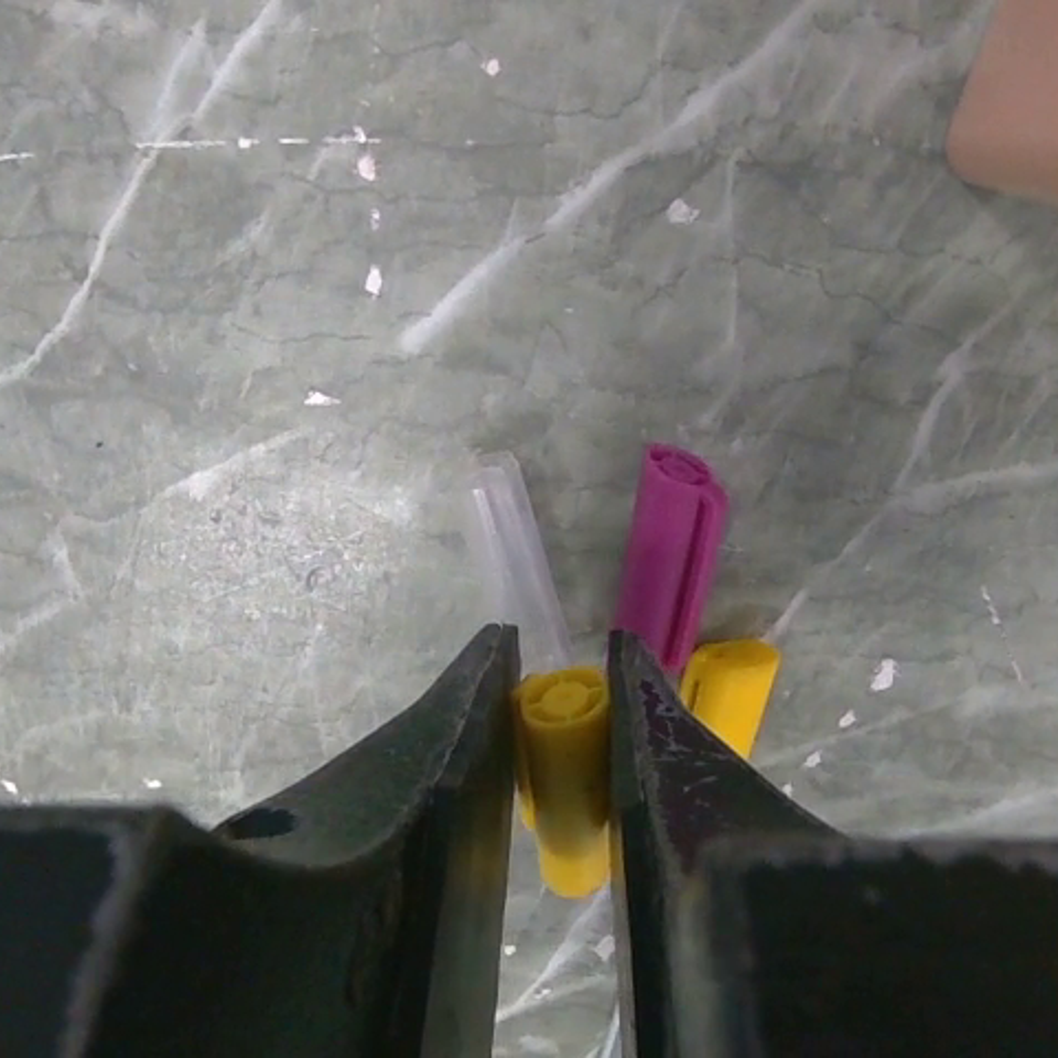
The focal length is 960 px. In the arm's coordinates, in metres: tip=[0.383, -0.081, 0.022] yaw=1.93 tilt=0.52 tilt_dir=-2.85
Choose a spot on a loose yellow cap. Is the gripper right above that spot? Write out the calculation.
Loose yellow cap: at (563, 761)
Spot straight below the gripper: (569, 646)
Gap right in the picture ≈ 0.000 m
Gap up in the picture ≈ -0.001 m
Picture right, in the arm's axes = (cos(yaw), sin(yaw)) = (cos(1.93), sin(1.93)) = (-0.352, 0.936)
Picture up, in the arm's axes = (-sin(yaw), cos(yaw)) = (-0.936, -0.352)
Move = gap right × picture right + gap up × picture up = 0.000 × (-0.352, 0.936) + (-0.001) × (-0.936, -0.352) = (0.001, 0.000) m
Target = tip + move = (0.383, -0.081) + (0.001, 0.000) = (0.384, -0.081) m
Length of the move = √(0.001² + 0.000²) = 0.001 m
Lined up (within 0.02 m)? 0.001 < 0.02, so yes
